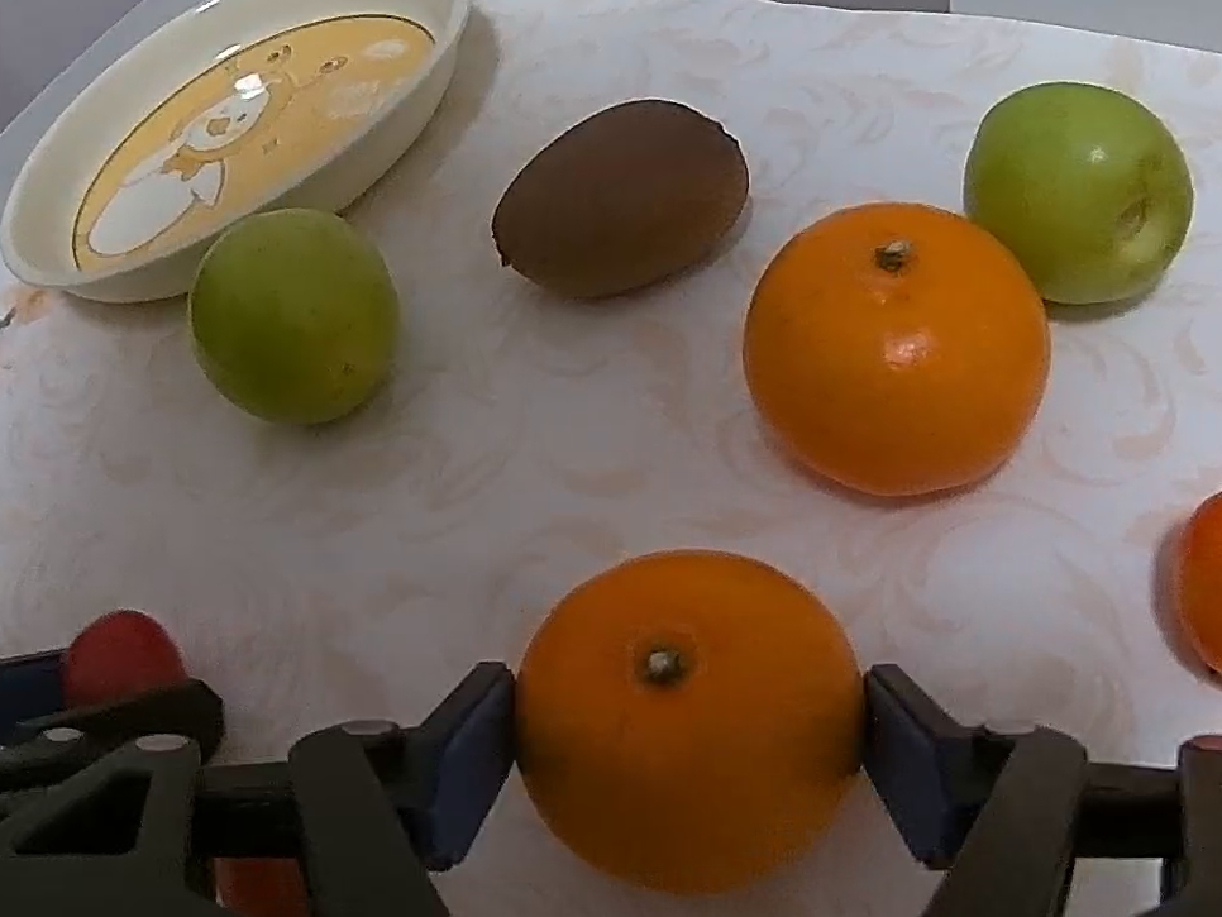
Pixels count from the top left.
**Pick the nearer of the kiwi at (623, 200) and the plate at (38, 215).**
That would be the kiwi.

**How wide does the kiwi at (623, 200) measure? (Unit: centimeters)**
Just about 6.5 cm.

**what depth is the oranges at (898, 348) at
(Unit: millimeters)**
Estimated at 162 mm.

